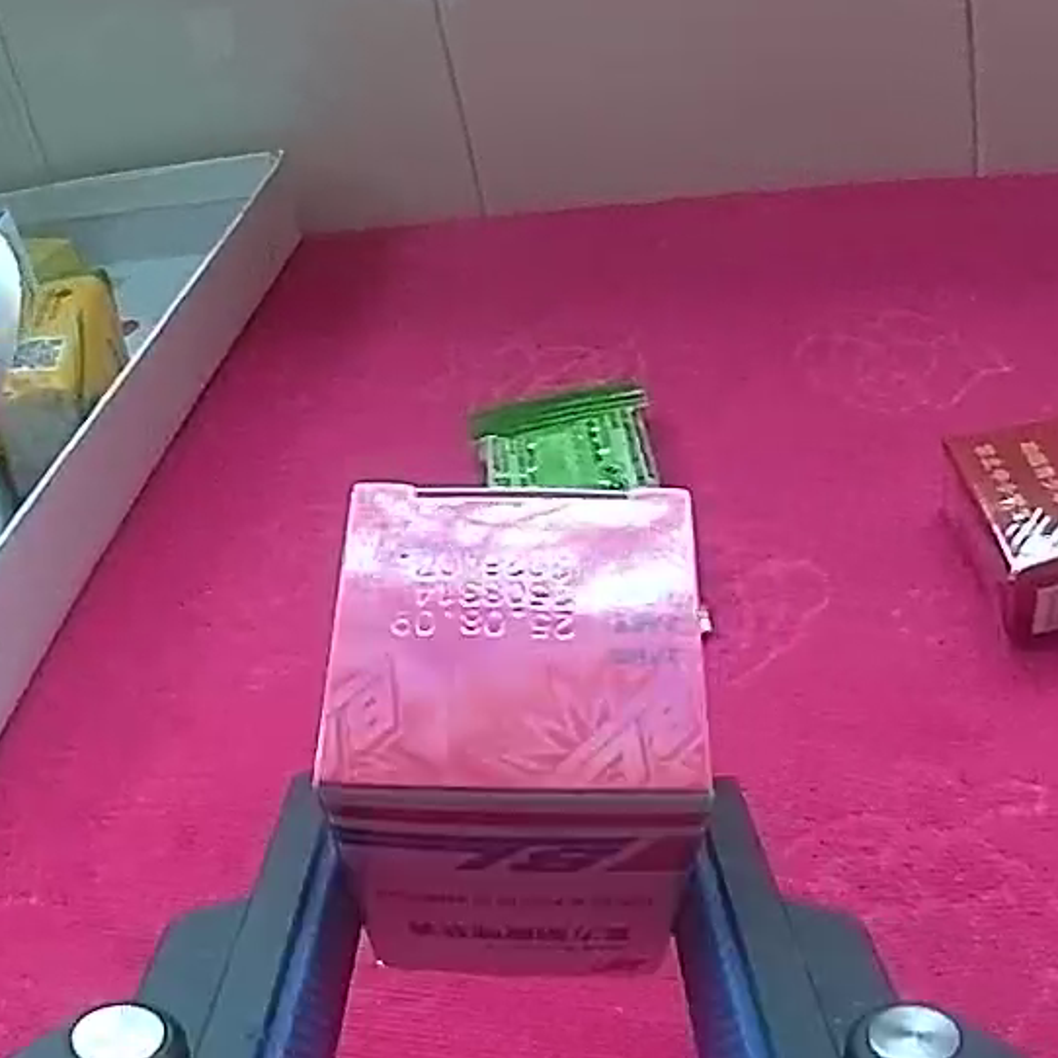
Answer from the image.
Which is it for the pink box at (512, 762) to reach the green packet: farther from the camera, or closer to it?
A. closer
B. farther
B
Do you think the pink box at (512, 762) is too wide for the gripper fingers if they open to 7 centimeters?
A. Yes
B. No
B
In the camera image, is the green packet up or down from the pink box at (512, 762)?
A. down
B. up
B
